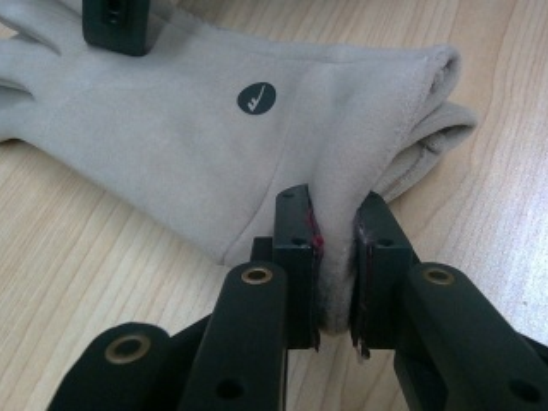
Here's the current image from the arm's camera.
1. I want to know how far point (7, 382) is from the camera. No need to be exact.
0.15m or so.
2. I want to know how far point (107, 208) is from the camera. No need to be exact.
0.16m or so.
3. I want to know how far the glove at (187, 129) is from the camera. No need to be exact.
0.14m or so.
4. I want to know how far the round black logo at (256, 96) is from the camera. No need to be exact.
0.14m or so.
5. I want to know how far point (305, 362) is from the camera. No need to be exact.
0.12m or so.
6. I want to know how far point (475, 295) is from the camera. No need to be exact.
0.06m or so.
